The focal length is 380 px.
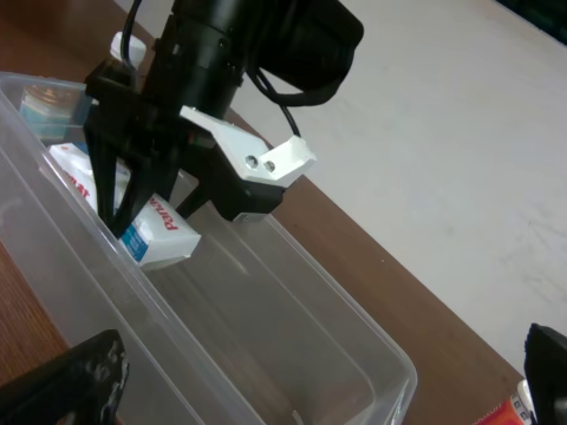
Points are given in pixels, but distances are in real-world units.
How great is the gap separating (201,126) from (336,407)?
21.6 cm

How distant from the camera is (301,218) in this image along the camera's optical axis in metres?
0.569

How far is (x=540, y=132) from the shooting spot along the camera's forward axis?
0.507 m

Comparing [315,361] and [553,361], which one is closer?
[553,361]

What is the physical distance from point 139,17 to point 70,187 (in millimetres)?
795

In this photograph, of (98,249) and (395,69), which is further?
(395,69)

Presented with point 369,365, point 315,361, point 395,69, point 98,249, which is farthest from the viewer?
point 395,69

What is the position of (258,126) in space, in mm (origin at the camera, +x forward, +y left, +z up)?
(750, 48, 166)

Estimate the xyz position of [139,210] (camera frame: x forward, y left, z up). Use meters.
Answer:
(0.268, 0.097, 0.001)

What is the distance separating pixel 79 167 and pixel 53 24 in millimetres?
468

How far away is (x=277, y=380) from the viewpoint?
30.8 centimetres

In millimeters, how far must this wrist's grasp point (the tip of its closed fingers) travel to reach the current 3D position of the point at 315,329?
194

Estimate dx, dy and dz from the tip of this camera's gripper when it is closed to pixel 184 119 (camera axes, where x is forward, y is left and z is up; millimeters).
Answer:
(139, 66, 90)

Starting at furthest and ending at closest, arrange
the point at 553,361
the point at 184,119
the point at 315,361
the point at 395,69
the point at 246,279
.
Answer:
the point at 395,69, the point at 246,279, the point at 315,361, the point at 184,119, the point at 553,361

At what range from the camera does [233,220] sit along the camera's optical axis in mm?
231

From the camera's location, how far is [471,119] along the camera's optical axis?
0.549 meters

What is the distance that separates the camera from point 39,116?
28.8 cm

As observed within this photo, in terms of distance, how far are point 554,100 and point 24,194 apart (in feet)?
1.975

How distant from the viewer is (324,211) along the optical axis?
631 millimetres

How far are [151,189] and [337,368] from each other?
179 mm

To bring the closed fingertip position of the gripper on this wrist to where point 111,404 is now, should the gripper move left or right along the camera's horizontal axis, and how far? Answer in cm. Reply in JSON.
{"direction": "left", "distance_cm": 4.6}

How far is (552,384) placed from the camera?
7.8cm

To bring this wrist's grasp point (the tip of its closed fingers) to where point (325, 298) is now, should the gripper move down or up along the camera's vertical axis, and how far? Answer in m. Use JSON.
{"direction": "down", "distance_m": 0.027}

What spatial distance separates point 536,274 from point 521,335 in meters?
0.100

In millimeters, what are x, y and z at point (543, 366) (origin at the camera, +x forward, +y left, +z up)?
(81, -58, -35)

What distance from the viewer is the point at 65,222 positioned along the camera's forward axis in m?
0.227

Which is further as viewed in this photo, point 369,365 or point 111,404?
point 369,365
